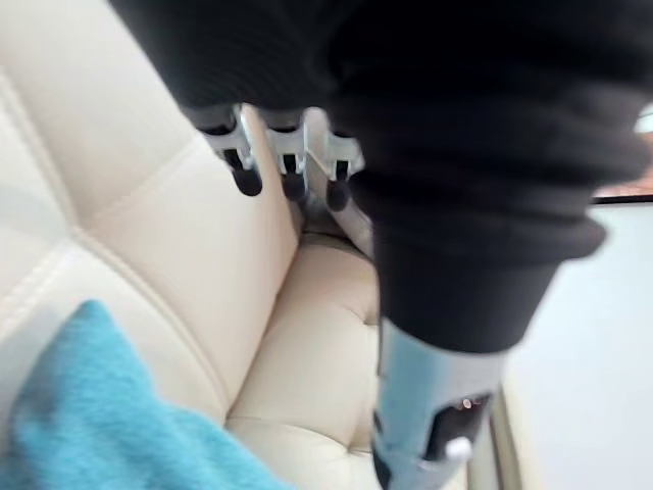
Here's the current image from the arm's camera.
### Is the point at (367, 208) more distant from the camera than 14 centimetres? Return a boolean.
false

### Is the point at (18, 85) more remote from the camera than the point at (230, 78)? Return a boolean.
true

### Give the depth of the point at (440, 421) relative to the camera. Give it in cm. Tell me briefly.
The point at (440, 421) is at a depth of 7.5 centimetres.

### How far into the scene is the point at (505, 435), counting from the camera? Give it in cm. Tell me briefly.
From the viewpoint of this photo, the point at (505, 435) is 44.7 centimetres away.

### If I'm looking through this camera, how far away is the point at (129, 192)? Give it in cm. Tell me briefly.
In this image, the depth of the point at (129, 192) is roughly 20.3 centimetres.

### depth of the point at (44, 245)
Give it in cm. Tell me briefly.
Along the camera's viewing axis, the point at (44, 245) is 15.2 centimetres out.

